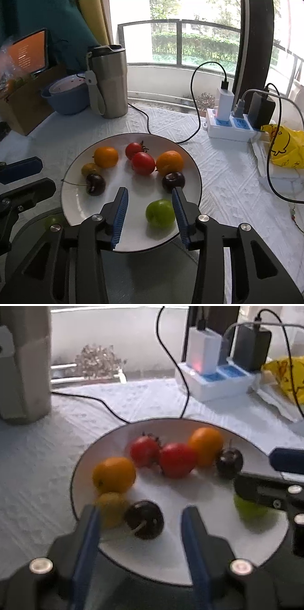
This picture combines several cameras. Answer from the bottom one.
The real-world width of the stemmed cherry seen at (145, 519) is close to 26 mm.
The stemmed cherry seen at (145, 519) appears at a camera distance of 187 mm.
